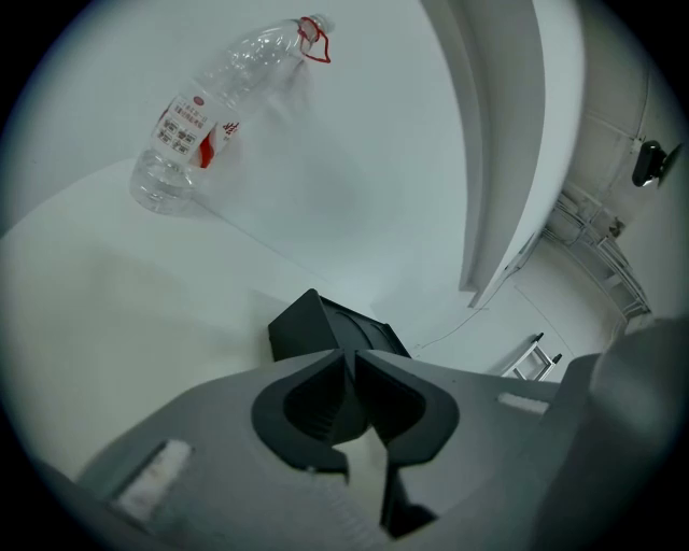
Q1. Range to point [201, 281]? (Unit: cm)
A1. 13.9cm

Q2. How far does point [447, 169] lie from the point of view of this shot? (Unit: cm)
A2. 34.2cm

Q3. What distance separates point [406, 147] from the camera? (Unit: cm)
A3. 26.8cm

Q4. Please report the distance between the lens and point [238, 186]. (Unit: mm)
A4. 207mm

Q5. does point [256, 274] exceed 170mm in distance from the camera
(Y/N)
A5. Y

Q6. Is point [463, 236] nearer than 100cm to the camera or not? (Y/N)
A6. Y

